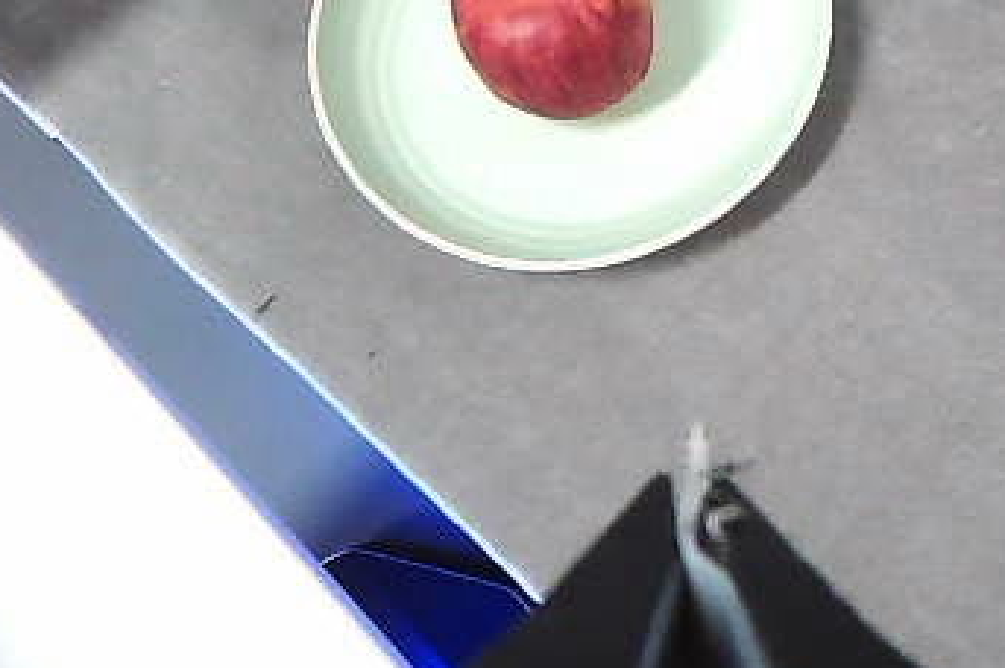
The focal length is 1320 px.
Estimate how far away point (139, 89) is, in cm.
53.1
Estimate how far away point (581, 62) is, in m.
0.459
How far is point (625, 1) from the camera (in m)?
0.458
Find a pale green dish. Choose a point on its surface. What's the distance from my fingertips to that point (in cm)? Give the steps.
Where the fingertips would meet: pixel (693, 508), depth ≈ 13.4 cm
Pale green dish: pixel (505, 186), depth ≈ 49.6 cm
Ahead = object depth - fingertip depth = 49.6 - 13.4 = 36.2 cm
Right of the fingertips ≈ -7.1 cm
Down from the fingertips ≈ -5.1 cm
Straight-line distance = √(ahead² + right² + down²) = √(36.2² + (-7.1)² + (-5.1)²) = 37.2 cm
